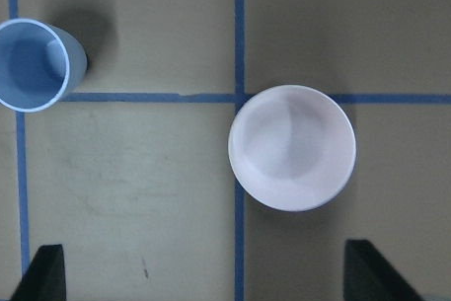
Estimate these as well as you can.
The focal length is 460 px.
### Does the TCP fall short of the cup at (35, 61) after 0.2 metres along its heading?
Yep

### Work out whether, in its camera frame, the gripper shifts up or down to point straight at the cup at (35, 61).
Up

### Could you tell me how far to the left or right the cup at (35, 61) is from the fingers? No need to be exact.
Left: 0.15 metres

